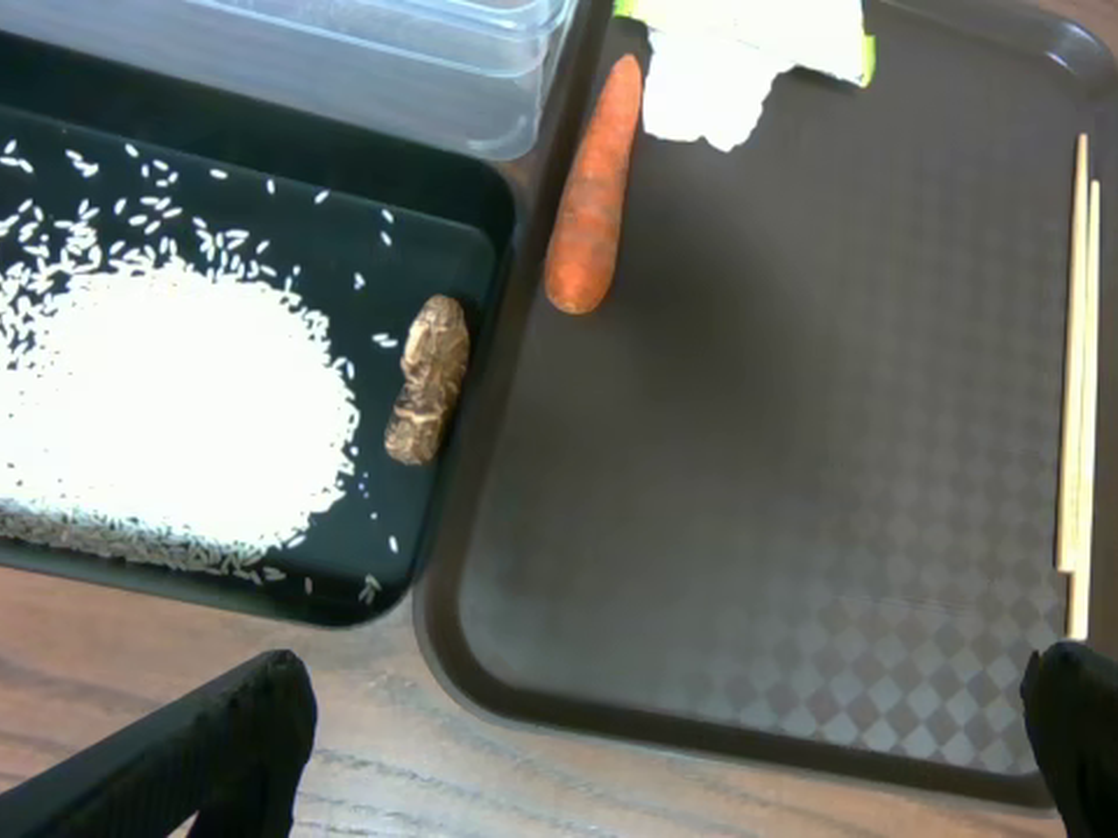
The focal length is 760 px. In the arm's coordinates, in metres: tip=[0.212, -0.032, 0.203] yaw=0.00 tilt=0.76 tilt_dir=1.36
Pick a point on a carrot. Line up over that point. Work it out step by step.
Carrot: pixel (590, 212)
Spot straight below the gripper: (559, 654)
Offset right in the picture ~ 0.003 m
Offset up in the picture ~ 0.189 m
Picture right, in the arm's axes = (cos(yaw), sin(yaw)) = (cos(0.00), sin(0.00)) = (1.000, 0.000)
Picture up, in the arm's axes = (-sin(yaw), cos(yaw)) = (0.000, 1.000)
Move = offset right * picture right + offset up * picture up = 0.003 * (1.000, 0.000) + 0.189 * (0.000, 1.000) = (0.003, 0.189) m
Goal = tip + move = (0.212, -0.032) + (0.003, 0.189) = (0.215, 0.157) m
Distance to move = sqrt(0.003**2 + 0.189**2) = 0.189 m
Lined up already (within 0.02 m)? 0.189 >= 0.02, so no
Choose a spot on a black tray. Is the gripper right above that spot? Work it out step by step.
Black tray: pixel (741, 578)
Spot straight below the gripper: (559, 654)
Offset right in the picture ~ 0.074 m
Offset up in the picture ~ 0.031 m
Picture right, in the arm's axes = (cos(yaw), sin(yaw)) = (cos(0.00), sin(0.00)) = (1.000, 0.000)
Picture up, in the arm's axes = (-sin(yaw), cos(yaw)) = (0.000, 1.000)
Move = offset right * picture right + offset up * picture up = 0.074 * (1.000, 0.000) + 0.031 * (0.000, 1.000) = (0.074, 0.031) m
Goal = tip + move = (0.212, -0.032) + (0.074, 0.031) = (0.286, -0.001) m
Distance to move = sqrt(0.074**2 + 0.031**2) = 0.080 m
Lined up (within 0.02 m)? 0.080 >= 0.02, so no
